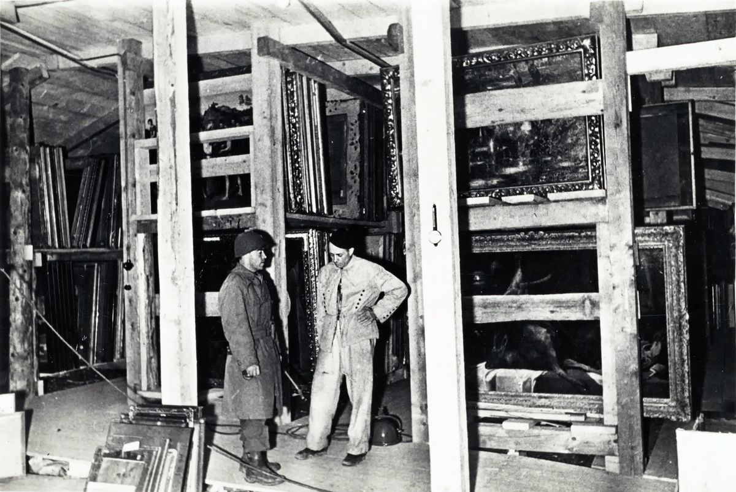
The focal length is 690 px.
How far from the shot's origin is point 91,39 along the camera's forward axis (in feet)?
22.4

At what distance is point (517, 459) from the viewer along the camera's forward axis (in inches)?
195

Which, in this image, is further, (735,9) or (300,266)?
(300,266)

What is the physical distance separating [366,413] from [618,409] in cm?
182

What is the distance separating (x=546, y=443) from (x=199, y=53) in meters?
4.76

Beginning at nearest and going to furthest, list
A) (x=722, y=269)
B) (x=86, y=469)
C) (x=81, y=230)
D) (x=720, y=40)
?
(x=720, y=40) → (x=86, y=469) → (x=81, y=230) → (x=722, y=269)

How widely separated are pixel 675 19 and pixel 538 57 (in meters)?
1.37

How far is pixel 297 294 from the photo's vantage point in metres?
6.75

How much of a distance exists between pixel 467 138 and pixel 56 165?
492cm

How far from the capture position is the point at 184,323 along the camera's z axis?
4.73 meters

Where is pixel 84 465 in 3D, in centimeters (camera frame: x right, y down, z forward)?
(-216, 167, 525)

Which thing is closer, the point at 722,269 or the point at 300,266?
the point at 300,266

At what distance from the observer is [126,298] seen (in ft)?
23.8

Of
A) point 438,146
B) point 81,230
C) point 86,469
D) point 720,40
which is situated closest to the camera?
point 438,146

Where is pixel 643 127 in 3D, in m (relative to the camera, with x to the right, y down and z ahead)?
(2.49, -1.08, 6.23)

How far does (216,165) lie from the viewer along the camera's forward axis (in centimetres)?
666

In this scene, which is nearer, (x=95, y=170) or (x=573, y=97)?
(x=573, y=97)

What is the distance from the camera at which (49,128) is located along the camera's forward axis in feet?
27.9

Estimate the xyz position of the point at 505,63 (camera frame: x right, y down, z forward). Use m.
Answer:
(1.08, -1.44, 5.40)

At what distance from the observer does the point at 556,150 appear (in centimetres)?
525

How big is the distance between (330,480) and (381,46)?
4.10 metres

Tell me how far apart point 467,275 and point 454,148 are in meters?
2.21

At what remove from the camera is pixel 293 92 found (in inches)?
248
